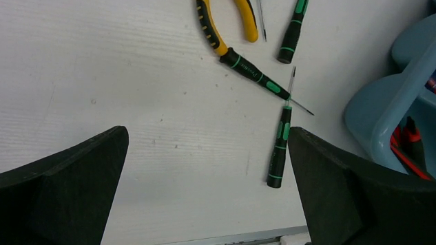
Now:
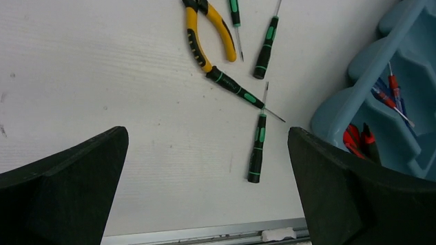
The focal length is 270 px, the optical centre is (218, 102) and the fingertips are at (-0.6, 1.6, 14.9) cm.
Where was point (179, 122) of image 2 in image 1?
[186, 117]
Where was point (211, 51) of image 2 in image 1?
[226, 28]
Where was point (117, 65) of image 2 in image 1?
[107, 46]
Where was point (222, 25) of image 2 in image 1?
out of view
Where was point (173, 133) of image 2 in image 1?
[179, 131]
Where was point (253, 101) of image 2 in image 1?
[276, 91]
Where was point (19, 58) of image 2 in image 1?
out of view
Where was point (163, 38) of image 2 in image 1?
[166, 11]
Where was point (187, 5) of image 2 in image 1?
out of view
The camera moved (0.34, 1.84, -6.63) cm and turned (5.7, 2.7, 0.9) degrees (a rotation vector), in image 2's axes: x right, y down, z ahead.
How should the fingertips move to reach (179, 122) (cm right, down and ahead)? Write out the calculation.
Match in image 1: (186, 117)
Lens distortion: small
Without the rotation = (186, 117) rotated by (-5.7, -2.7, -0.9) degrees = (173, 145)
Shift in y = 145 - 122 = 23 px
Pixels from centre = 145 - 102 = 43 px
Depth = (focal length * move down - pixels from centre * move ahead) / shift = (270 * 1.84 - 43 * (-6.63)) / 23 = (496.8 - (-285.09)) / 23 = 781.89 / 23 = 34.0 cm
Right of the camera = (x - centre x) * depth / focal length = (179 - 218) * 34.0 / 270 = -4.9 cm
Down from the camera = (y - centre y) * depth / focal length = (122 - 102) * 34.0 / 270 = 2.5 cm
From the fingertips = (right, down, depth) - fingertips = (-4.9, 2.5, 34.0) - (-0.6, 1.6, 14.9) = (-4.3, 0.9, 19.1) cm
Would closing now pinch that exact spot? no
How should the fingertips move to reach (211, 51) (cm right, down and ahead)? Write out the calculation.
Match in image 1: (226, 28)
Lens distortion: small
Without the rotation = (226, 28) rotated by (-5.7, -2.7, -0.9) degrees = (212, 56)
Shift in y = 56 - 51 = 5 px, too small to triangulate
Depth by eye ~ 35.7 cm
Right of the camera = (x - centre x) * depth / focal length = (211 - 218) * 35.7 / 270 = -0.9 cm
Down from the camera = (y - centre y) * depth / focal length = (51 - 102) * 35.7 / 270 = -6.7 cm
From the fingertips = (right, down, depth) - fingertips = (-0.9, -6.7, 35.7) - (-0.6, 1.6, 14.9) = (-0.3, -8.3, 20.8) cm
Would closing now pinch that exact spot? no
